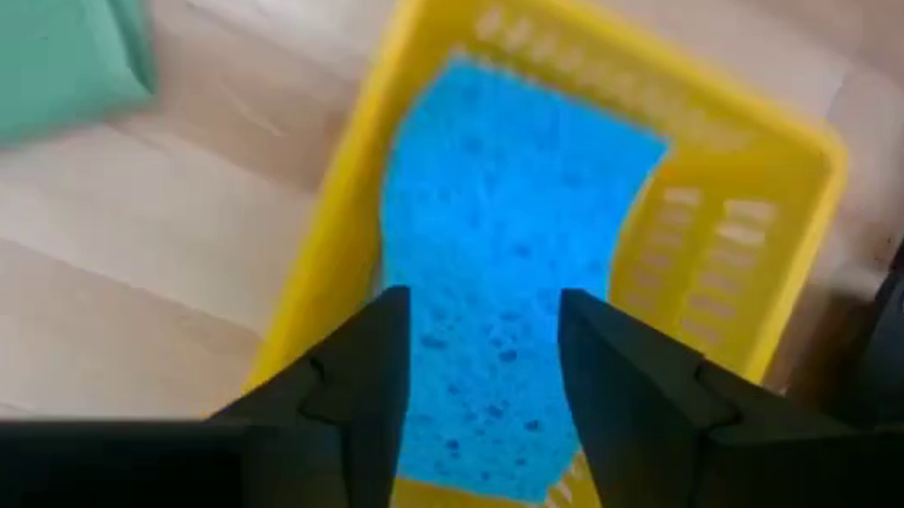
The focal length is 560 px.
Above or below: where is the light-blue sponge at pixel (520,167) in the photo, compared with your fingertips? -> Above
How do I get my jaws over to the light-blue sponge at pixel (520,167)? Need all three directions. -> Right 0.9 centimetres, up 2.0 centimetres and forward 3.0 centimetres
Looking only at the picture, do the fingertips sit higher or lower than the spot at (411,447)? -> Higher
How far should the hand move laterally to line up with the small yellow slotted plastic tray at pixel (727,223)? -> Right 7.1 centimetres
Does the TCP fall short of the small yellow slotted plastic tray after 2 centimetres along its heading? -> Yes
